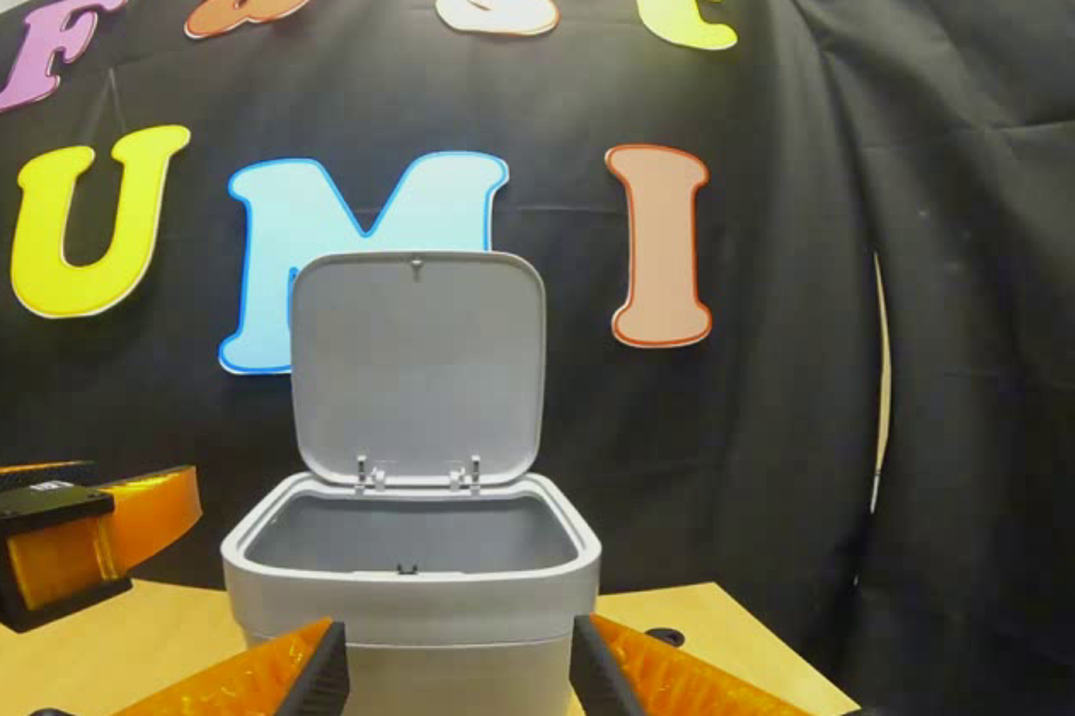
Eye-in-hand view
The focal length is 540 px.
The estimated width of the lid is 18.5 cm.
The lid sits 38.0 cm from the camera.
